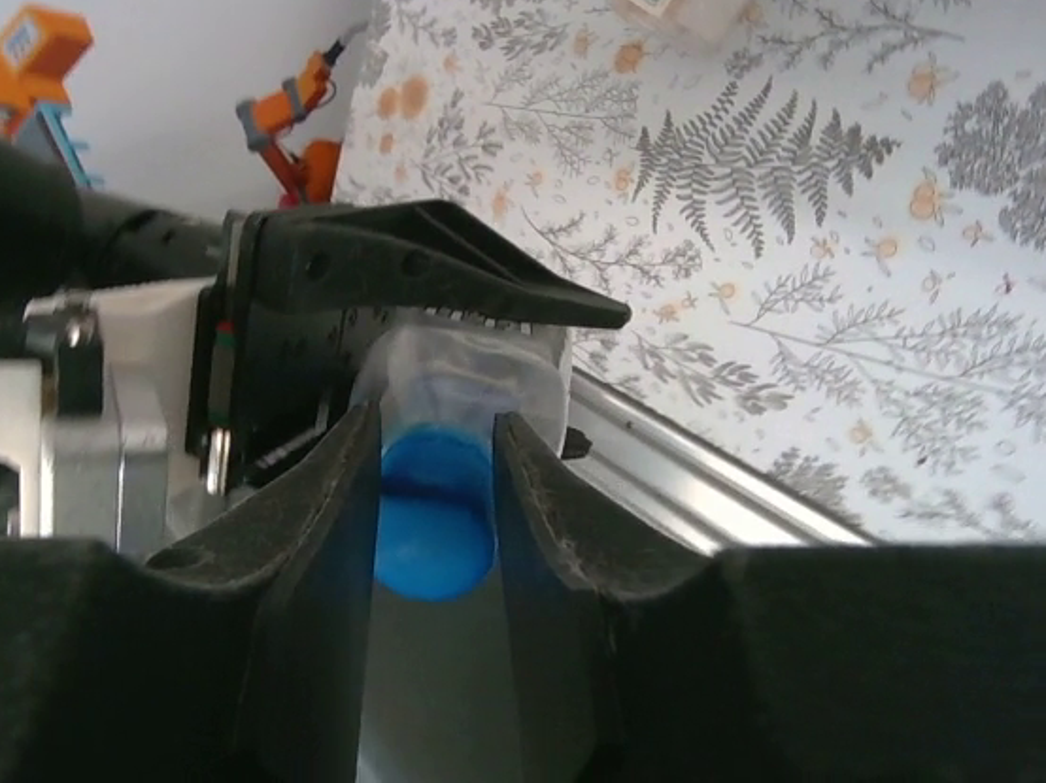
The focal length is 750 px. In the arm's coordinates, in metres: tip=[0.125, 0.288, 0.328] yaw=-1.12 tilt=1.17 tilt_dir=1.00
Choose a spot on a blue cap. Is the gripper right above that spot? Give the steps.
Blue cap: pixel (435, 546)
Going straight down, the gripper lands at: (961, 384)
Offset right in the image ≈ 0.002 m
Offset up in the image ≈ -0.024 m
Image right, in the arm's axes = (cos(yaw), sin(yaw)) = (cos(-1.12), sin(-1.12)) = (0.436, -0.900)
Image up, in the arm's axes = (-sin(yaw), cos(yaw)) = (0.900, 0.436)
Move = offset right × image right + offset up × image up = 0.002 × (0.436, -0.900) + (-0.024) × (0.900, 0.436) = (-0.021, -0.012) m
Target = tip + move = (0.125, 0.288) + (-0.021, -0.012) = (0.104, 0.276) m
Distance to move = √((-0.021)² + (-0.012)²) = 0.024 m
Lined up (within 0.02 m)? 0.024 ≥ 0.02, so no
